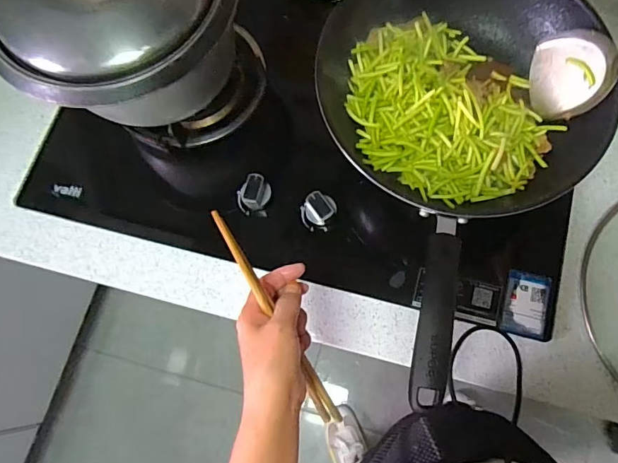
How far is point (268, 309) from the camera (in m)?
0.401
